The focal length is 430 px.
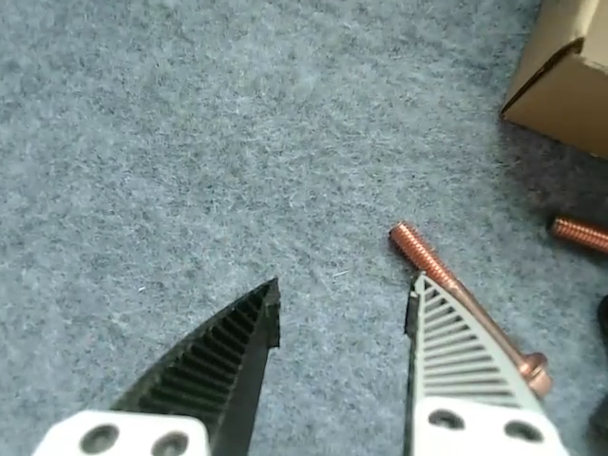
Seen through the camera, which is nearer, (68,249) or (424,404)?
(424,404)

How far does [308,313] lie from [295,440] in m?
0.04

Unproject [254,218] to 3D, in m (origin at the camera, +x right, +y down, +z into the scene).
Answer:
(-0.020, -0.003, 0.169)

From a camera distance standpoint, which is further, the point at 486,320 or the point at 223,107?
the point at 223,107

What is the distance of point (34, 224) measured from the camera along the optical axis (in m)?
0.17

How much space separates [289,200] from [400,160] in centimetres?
4.7

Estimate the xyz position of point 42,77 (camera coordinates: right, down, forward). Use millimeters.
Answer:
(-111, -64, 182)

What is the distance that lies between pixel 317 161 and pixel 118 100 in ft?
0.29

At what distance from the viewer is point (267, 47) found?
18.0 centimetres

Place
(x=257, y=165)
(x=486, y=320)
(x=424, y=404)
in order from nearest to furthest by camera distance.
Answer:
1. (x=424, y=404)
2. (x=486, y=320)
3. (x=257, y=165)

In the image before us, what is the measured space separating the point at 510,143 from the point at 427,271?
63 millimetres

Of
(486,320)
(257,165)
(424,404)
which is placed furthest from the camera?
(257,165)

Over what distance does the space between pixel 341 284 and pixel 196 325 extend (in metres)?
0.06

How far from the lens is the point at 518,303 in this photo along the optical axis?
6.32 inches

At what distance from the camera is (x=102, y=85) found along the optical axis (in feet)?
0.59

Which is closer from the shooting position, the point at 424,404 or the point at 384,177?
the point at 424,404

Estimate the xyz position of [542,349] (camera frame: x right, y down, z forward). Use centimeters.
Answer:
(8.7, 4.4, 15.7)

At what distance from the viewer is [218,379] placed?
9.2 centimetres

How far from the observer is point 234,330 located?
4.31 inches

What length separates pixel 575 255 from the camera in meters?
0.16

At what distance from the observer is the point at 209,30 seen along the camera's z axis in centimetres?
18.3

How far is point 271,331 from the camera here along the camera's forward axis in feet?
0.40

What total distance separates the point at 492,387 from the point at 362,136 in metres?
0.11
